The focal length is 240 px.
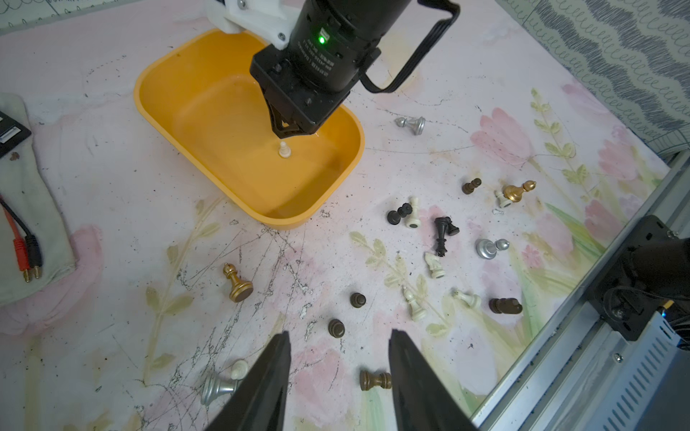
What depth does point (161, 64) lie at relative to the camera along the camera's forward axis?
27.4 cm

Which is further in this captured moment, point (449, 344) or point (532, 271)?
point (532, 271)

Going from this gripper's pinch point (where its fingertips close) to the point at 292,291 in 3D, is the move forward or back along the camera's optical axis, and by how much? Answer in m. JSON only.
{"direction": "forward", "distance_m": 0.182}

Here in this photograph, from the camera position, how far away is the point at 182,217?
28.6cm

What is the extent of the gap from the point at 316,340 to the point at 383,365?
0.078 m

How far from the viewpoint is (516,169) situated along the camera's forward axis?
0.383 meters

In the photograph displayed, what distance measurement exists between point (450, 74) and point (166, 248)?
0.501m

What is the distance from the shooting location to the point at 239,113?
0.338 meters

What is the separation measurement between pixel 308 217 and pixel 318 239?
6.8 cm

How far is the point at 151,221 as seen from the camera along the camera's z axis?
28.0 cm

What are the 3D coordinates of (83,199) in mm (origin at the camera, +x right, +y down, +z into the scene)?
(-294, -11, 277)

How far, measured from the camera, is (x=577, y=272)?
0.338 m

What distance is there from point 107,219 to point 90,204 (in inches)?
1.06

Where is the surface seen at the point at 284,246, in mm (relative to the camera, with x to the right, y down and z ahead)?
(-68, 42, 292)

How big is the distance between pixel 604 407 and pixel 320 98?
450 mm

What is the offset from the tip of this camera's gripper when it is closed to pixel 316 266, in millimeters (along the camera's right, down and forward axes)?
(-29, 14, 195)

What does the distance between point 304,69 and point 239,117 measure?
187 mm

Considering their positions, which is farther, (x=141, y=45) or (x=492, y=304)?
(x=141, y=45)

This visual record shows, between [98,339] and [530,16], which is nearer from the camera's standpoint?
[98,339]

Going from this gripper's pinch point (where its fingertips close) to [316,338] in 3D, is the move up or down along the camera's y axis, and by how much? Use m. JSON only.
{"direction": "down", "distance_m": 0.082}

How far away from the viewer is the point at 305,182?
320mm

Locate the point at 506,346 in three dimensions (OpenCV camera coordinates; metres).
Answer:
(0.201, 0.155, 0.291)

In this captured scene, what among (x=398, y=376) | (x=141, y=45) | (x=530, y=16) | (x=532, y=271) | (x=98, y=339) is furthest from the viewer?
(x=530, y=16)

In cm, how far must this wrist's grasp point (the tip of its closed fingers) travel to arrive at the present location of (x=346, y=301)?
19.4

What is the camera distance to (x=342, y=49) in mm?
164

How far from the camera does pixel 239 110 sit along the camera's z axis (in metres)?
0.339

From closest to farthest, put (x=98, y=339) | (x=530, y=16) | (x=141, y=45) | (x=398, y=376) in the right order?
(x=398, y=376), (x=98, y=339), (x=141, y=45), (x=530, y=16)
